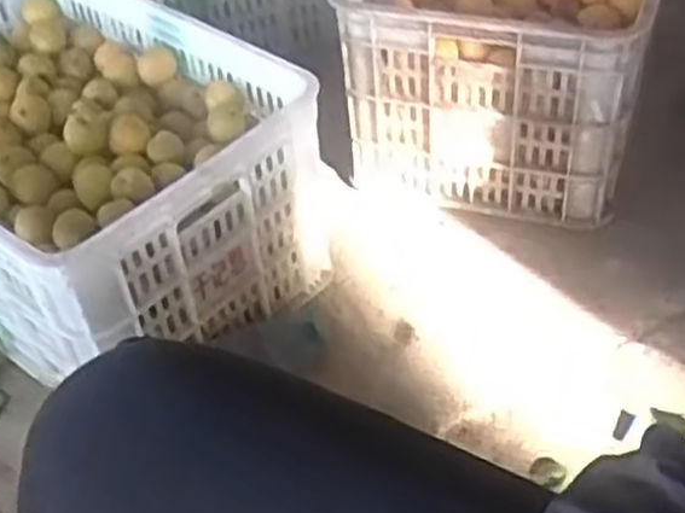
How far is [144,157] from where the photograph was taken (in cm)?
88.7

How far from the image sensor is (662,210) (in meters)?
1.05

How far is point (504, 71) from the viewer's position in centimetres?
89.6

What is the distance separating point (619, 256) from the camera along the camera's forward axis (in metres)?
1.05

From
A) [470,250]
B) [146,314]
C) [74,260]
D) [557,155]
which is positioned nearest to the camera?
[74,260]

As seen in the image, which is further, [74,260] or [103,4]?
[103,4]

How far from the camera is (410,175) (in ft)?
3.46

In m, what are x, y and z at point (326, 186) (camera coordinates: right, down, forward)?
(-0.018, -0.081, 1.082)

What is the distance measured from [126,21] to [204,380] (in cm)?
65.0

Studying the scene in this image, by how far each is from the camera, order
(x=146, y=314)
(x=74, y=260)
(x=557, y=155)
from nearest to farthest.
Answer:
1. (x=74, y=260)
2. (x=146, y=314)
3. (x=557, y=155)

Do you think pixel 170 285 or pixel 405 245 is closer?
pixel 170 285

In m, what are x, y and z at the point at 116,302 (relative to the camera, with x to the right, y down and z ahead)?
(-0.197, 0.040, 0.810)

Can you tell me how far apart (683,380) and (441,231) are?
311 mm

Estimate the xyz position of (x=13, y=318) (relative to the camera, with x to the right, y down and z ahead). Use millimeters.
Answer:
(-319, 60, 904)

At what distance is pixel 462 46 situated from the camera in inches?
35.04

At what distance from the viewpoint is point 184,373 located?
16.49 inches

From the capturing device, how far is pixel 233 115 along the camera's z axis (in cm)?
89.9

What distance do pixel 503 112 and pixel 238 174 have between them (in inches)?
11.23

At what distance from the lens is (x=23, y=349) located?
3.098 ft

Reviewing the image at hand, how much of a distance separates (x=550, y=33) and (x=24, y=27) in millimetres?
602

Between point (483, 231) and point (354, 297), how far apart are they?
0.17 metres

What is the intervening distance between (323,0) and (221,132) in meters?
0.16

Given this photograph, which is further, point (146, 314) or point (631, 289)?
point (631, 289)
